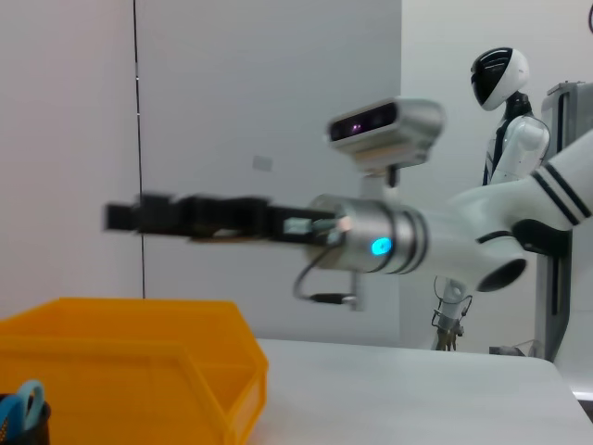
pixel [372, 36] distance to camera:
80.5 centimeters
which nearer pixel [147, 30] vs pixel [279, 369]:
pixel [279, 369]
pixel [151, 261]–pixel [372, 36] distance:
47.4 centimeters
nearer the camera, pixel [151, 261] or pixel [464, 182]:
pixel [151, 261]
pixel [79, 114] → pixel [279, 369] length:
41.7 centimeters
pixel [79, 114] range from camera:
73.8 centimeters
